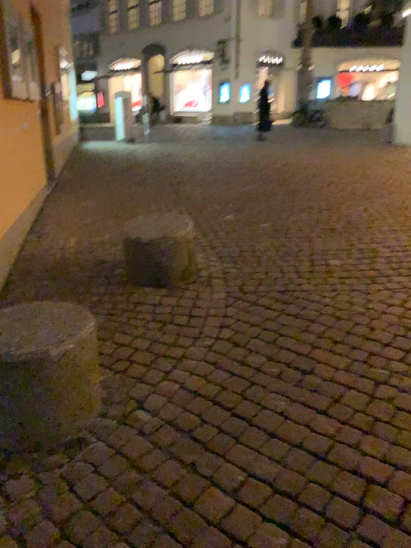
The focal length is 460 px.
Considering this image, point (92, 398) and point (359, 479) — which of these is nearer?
point (359, 479)

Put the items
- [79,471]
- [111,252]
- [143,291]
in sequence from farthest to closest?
[111,252], [143,291], [79,471]

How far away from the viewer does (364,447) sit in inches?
65.6

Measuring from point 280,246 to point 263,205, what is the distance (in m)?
1.27

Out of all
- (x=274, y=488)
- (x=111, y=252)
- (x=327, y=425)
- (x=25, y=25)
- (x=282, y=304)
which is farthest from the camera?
(x=25, y=25)

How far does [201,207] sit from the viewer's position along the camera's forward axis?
4918 millimetres

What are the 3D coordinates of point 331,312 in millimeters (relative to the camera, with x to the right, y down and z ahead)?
(740, 259, 2650)

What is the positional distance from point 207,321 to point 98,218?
7.36 ft

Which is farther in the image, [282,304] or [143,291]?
[143,291]

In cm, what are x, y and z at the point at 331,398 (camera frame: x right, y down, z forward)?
(54, 55, 194)

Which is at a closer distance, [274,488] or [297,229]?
[274,488]

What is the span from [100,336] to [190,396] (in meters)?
0.71

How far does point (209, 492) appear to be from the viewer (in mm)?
1530

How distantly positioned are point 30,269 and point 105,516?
2115mm

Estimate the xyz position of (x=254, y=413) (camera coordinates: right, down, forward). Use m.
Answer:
(0.21, 0.60, 1.88)

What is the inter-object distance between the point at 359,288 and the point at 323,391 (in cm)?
115

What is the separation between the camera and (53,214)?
177 inches

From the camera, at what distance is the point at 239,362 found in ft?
7.36

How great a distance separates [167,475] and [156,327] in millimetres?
1050

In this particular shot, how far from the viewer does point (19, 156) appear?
11.9 feet

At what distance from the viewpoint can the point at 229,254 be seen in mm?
3607

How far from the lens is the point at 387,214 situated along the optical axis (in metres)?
4.53

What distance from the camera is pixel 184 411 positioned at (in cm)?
193
